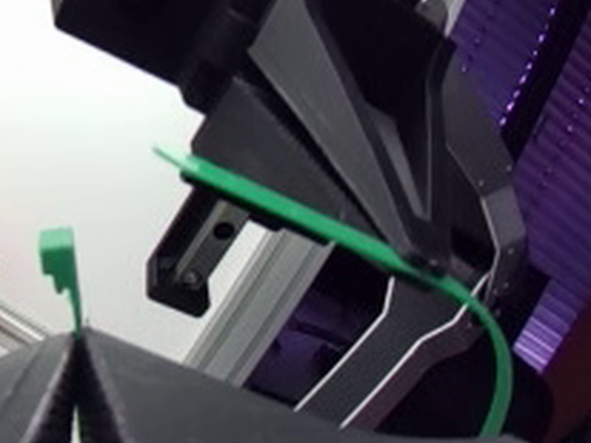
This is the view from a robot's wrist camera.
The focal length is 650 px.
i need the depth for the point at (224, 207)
7.6 inches or so.
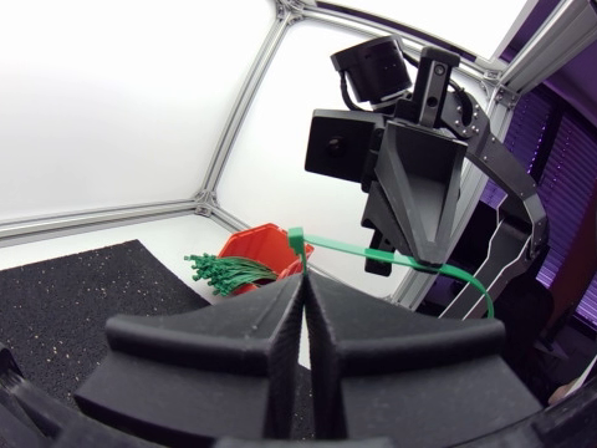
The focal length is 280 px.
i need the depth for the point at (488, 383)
1.2 inches or so.
